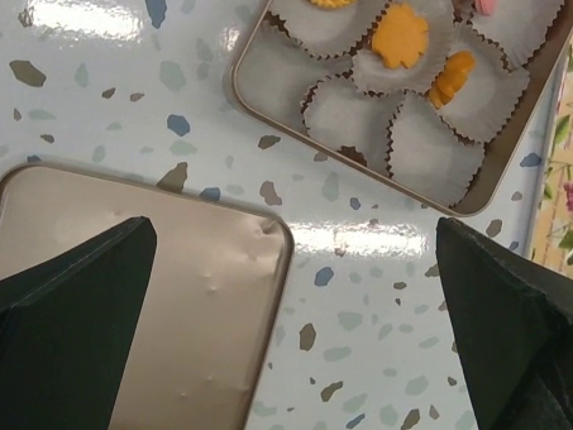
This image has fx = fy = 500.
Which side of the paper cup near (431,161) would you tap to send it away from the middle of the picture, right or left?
left
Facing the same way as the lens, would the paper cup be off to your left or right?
right
